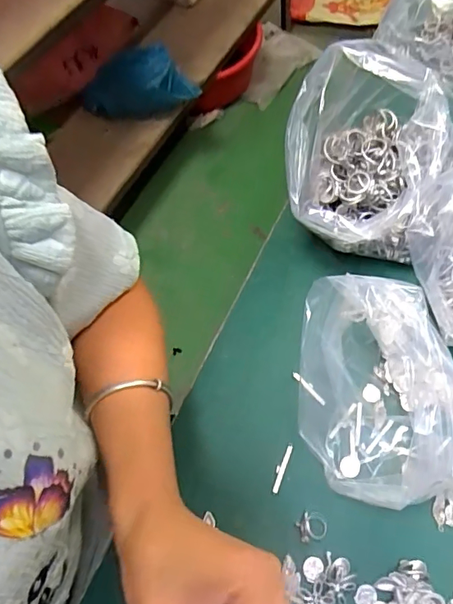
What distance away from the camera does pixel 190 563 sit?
0.752 feet

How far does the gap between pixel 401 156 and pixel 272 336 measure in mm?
201

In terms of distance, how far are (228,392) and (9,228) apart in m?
0.22

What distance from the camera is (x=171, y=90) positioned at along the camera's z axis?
1228mm

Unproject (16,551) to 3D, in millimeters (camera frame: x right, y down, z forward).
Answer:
(-91, 113, 228)

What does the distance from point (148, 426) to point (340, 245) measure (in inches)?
9.48

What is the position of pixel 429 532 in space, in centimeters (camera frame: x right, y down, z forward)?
(15.8, 17.7, 33.2)

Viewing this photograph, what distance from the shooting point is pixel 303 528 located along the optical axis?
341 mm

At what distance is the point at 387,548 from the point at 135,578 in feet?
0.64

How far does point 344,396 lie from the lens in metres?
0.36

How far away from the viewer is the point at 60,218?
0.850 ft

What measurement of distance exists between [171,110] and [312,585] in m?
1.19

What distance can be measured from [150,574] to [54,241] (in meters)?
0.17

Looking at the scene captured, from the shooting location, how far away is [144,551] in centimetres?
24.2

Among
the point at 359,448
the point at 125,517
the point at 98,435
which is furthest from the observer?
the point at 359,448

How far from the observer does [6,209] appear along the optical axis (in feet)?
0.82

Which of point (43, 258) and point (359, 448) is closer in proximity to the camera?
point (43, 258)

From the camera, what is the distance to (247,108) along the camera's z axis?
1.47 metres

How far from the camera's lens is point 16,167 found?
0.816 ft

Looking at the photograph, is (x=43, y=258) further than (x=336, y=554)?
No

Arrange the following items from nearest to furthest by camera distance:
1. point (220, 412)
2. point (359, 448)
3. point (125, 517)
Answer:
point (125, 517) → point (359, 448) → point (220, 412)

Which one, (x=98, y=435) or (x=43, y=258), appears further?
(x=98, y=435)

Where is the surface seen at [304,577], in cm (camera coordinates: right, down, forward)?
(5.9, 20.1, 32.9)
